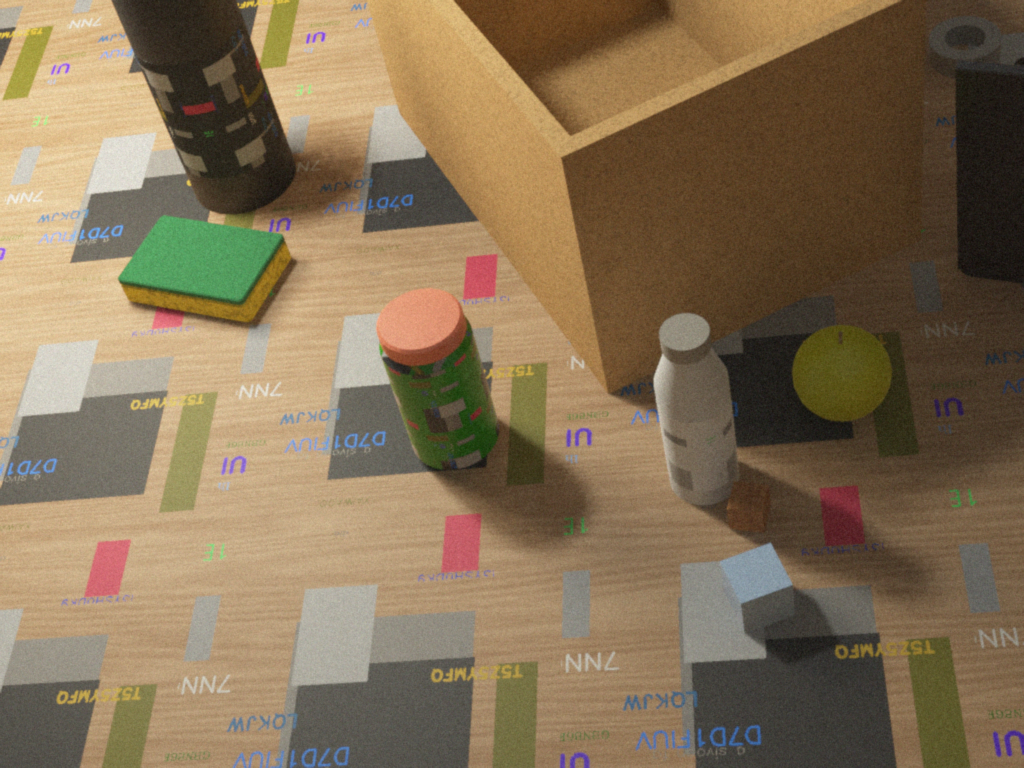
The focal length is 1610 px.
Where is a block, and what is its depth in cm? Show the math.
Position in the image: (757, 588)
Opposite edges: (745, 552), (771, 623)
Apparent size = sqrt((771 - 745)**2 + (623 - 552)**2) = 76 px
Real size ~ 4.6 cm
Depth = focal length * real size / apparent size = 1610 * 4.6 / 76 = 97.4 cm
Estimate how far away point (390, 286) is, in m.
1.237
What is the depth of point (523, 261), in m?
1.187
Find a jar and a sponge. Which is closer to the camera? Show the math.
Jar: at (437, 378), depth ~ 103.0 cm
Sponge: at (205, 268), depth ~ 124.9 cm
Compare the depths: 103.0 < 124.9
Closer: jar
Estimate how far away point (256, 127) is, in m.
1.278
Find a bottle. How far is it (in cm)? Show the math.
Position in the image: (695, 412)
Opposite edges: (659, 414), (731, 403)
Apparent size = sqrt((731 - 659)**2 + (414 - 403)**2) = 73 px
Real size ~ 4.5 cm
Depth = focal length * real size / apparent size = 1610 * 4.5 / 73 = 99.2 cm
